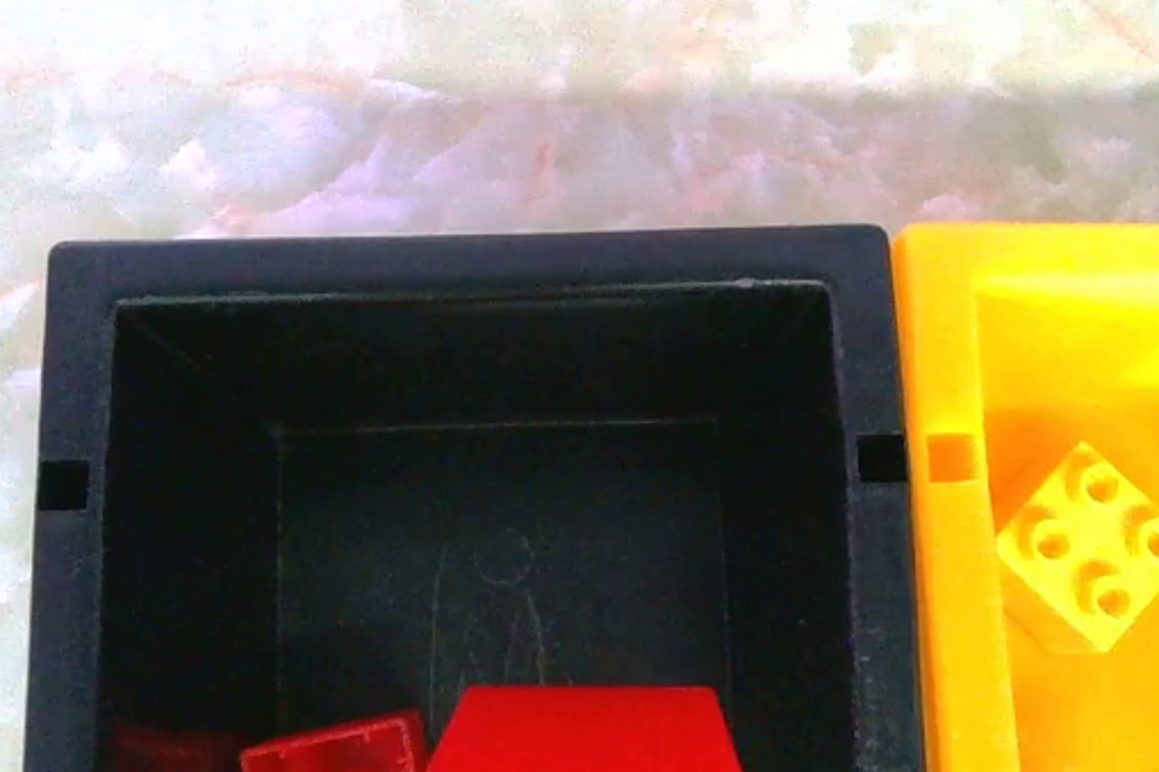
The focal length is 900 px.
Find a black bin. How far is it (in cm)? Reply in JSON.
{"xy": [458, 267], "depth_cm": 12.7}
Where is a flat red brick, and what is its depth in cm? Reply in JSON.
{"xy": [331, 770], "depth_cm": 16.6}
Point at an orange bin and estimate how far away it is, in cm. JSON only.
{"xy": [939, 556], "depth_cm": 12.3}
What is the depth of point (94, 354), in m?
0.123
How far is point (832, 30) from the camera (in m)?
0.218
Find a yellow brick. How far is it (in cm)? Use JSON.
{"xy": [1094, 545], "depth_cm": 18.0}
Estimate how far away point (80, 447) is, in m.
0.121
